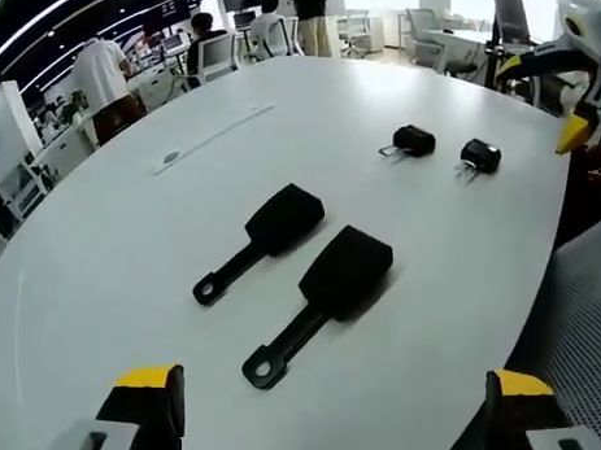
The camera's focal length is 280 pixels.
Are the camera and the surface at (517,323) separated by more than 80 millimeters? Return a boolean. True
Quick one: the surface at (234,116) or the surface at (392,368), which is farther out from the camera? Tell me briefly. The surface at (234,116) sits farther back.
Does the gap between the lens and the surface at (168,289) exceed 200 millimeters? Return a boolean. True
